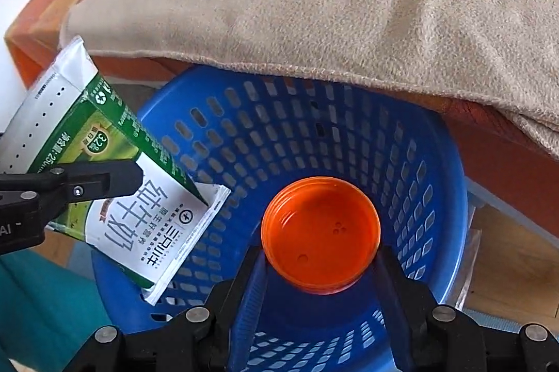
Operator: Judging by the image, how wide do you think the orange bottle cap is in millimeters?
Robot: 48 mm
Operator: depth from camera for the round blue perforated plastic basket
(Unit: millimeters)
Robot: 310 mm
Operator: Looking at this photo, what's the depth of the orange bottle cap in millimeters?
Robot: 135 mm
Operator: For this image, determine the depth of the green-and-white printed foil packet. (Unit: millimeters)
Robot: 104 mm
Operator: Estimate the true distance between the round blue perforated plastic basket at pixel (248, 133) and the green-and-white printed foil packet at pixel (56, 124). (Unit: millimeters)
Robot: 212 mm
